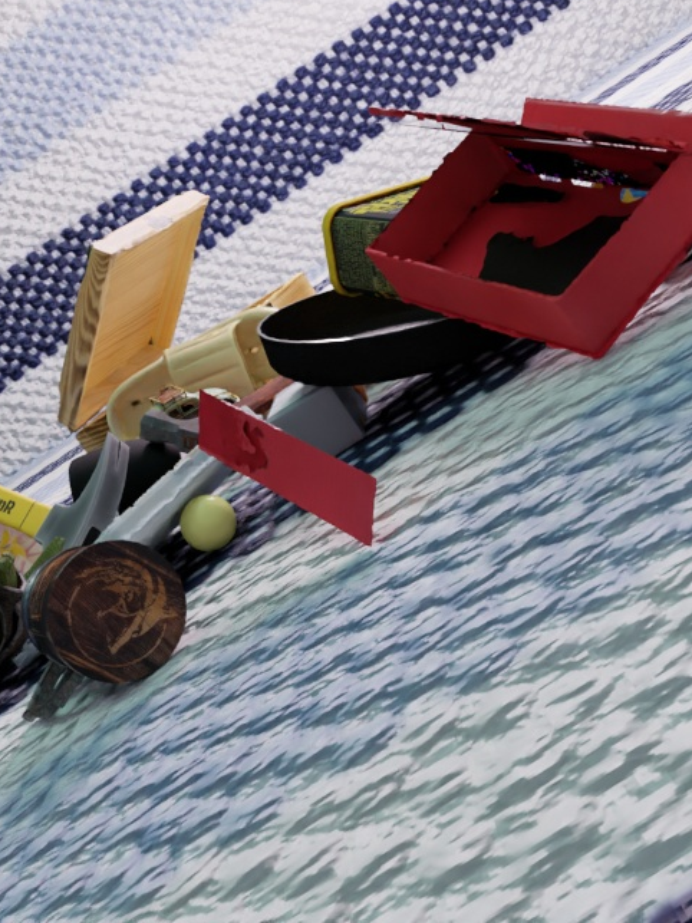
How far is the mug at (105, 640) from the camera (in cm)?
78.4
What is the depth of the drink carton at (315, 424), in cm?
103.5
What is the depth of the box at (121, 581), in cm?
98.7
